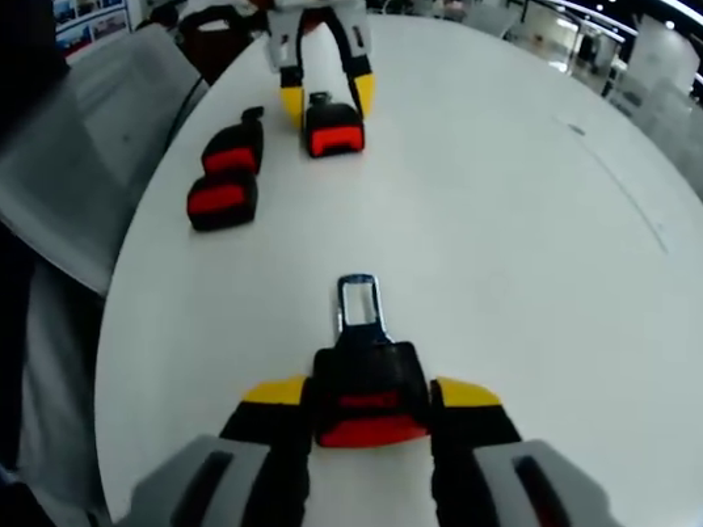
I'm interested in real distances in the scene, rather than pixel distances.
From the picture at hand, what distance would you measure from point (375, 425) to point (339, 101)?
34.2 centimetres

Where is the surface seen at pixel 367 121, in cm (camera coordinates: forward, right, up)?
(27.3, 1.7, 15.5)

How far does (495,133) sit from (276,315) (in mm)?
304

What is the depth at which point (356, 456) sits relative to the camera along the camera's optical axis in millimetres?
109

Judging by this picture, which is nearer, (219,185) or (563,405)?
(563,405)

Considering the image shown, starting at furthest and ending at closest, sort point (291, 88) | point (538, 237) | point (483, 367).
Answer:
1. point (291, 88)
2. point (538, 237)
3. point (483, 367)

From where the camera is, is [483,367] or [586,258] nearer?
[483,367]

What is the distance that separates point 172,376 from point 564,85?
1.021m

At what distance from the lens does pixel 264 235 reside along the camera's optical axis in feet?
0.608

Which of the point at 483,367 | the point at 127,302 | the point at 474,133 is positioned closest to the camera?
the point at 483,367

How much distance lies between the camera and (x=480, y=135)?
262mm

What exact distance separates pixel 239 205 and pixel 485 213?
0.596 feet

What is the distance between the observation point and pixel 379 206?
197 millimetres

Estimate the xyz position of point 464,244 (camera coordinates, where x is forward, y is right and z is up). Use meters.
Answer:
(0.177, 0.077, 0.013)

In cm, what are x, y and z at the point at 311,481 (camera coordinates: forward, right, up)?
(10.2, -2.0, -10.5)

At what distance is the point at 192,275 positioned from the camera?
0.552 feet

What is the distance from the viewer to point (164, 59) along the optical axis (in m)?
0.299

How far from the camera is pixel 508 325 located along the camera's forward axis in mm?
143

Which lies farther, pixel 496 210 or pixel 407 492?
pixel 496 210

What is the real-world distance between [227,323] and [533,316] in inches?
7.36

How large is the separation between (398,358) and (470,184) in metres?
0.166

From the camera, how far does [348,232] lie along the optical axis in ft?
0.606

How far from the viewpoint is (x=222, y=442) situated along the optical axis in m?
0.058
